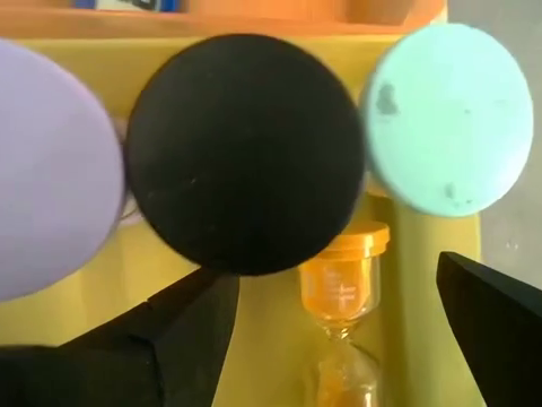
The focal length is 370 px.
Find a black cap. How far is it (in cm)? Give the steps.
Location: (243, 153)
Endpoints: (244, 34), (244, 275)
Apparent size = 275 − 34 = 241 px
Actual size ≈ 4.4 cm
Depth = focal length × actual size / apparent size = 370 × 4.4 / 241 = 6.8 cm
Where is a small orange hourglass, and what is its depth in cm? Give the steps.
Location: (337, 305)
Endpoints: (302, 304), (375, 308)
Apparent size = √((375 − 302)² + (308 − 304)²) = 73 px
Actual size ≈ 3.1 cm
Depth = focal length × actual size / apparent size = 370 × 3.1 / 73 = 15.7 cm
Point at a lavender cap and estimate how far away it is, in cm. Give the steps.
Location: (20, 170)
Endpoints: (33, 52), (33, 292)
Apparent size = 292 − 52 = 240 px
Actual size ≈ 3.9 cm
Depth = focal length × actual size / apparent size = 370 × 3.9 / 240 = 6.0 cm
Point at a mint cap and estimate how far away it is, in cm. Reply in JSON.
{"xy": [452, 119], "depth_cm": 8.0}
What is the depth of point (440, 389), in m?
0.150
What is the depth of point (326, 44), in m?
0.105
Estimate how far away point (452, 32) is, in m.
0.079
